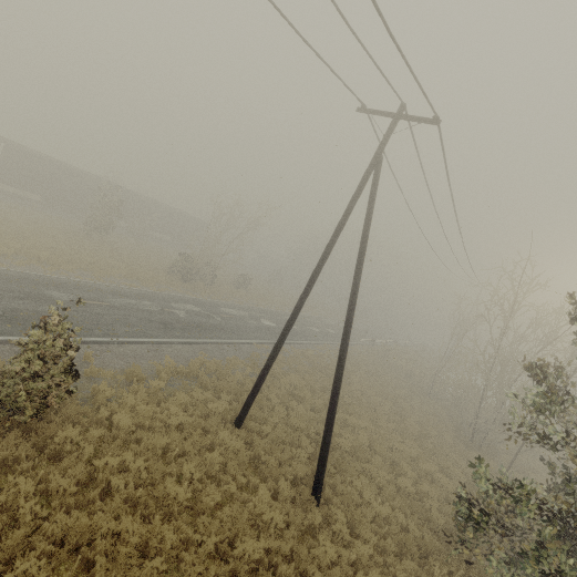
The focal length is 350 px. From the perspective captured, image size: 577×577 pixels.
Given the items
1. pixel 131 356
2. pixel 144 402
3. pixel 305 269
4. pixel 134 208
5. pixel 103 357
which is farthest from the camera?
pixel 305 269

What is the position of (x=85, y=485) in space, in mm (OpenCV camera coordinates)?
(-4655, 4503, 8255)

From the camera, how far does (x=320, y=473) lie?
10.7 m

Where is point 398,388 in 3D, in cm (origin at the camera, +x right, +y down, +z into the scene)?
(864, 782, 2885)

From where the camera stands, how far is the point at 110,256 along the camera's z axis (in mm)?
28327

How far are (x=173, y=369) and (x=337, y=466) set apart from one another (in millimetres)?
7285

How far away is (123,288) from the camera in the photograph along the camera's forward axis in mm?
22029

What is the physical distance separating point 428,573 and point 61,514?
30.7 ft

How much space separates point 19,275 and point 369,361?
2795 centimetres

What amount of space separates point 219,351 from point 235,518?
11265 mm

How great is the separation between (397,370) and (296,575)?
2686 centimetres

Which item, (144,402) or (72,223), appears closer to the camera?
(144,402)

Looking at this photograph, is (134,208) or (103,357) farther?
(134,208)

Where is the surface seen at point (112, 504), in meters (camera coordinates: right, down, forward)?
(-3.77, 4.60, 7.73)

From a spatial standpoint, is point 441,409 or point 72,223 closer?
point 441,409

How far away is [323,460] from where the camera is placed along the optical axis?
10.7 meters

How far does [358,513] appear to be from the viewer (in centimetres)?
1072

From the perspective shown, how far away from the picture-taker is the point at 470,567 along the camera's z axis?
11.3m

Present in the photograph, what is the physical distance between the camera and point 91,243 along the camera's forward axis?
2955 centimetres

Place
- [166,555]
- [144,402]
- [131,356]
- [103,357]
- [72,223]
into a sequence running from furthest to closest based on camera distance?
[72,223] → [131,356] → [103,357] → [144,402] → [166,555]

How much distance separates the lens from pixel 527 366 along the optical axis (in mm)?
8708

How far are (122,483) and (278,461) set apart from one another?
5.29 metres
